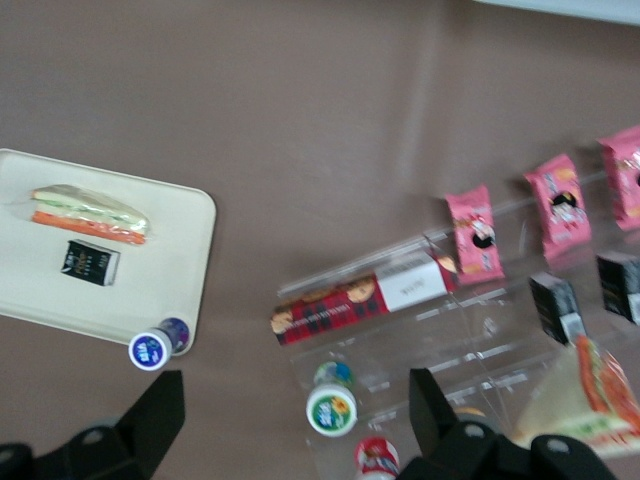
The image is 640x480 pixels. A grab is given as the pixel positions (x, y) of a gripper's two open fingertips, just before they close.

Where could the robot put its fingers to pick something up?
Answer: [[106, 290], [118, 242]]

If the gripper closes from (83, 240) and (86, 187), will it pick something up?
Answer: Yes

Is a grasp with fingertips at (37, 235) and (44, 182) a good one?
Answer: No

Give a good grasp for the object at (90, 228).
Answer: [[82, 237], [92, 192]]

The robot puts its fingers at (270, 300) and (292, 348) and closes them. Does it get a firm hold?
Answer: No

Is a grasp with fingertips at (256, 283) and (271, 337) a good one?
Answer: No

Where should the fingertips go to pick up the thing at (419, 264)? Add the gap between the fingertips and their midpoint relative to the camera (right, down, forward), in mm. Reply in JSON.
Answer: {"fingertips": [[354, 272], [370, 319]], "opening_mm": 66, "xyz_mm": [49, 72, 502]}

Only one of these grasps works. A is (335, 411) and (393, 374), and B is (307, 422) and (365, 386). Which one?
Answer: B

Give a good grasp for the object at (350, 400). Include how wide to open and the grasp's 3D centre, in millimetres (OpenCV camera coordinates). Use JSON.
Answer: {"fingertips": [[300, 395], [365, 404]], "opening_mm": 77, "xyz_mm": [10, 189, 455]}

